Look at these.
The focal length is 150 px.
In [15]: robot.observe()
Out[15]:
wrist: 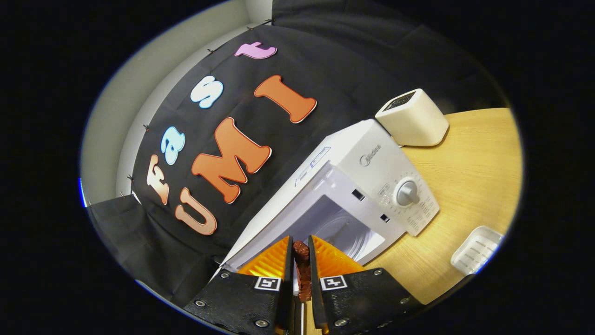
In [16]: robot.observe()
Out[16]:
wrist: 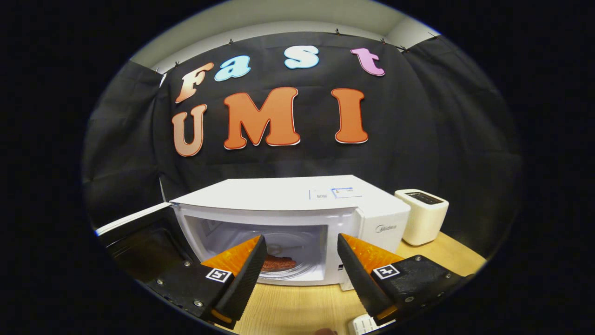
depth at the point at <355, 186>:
30.8 cm.
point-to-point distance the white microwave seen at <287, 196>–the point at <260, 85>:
64.8 cm.
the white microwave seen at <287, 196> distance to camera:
27.0 cm.
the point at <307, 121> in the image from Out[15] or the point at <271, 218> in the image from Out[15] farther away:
The point at <307, 121> in the image from Out[15].
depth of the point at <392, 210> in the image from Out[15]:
17.2 cm.
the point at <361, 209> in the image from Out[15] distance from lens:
19.8 cm.
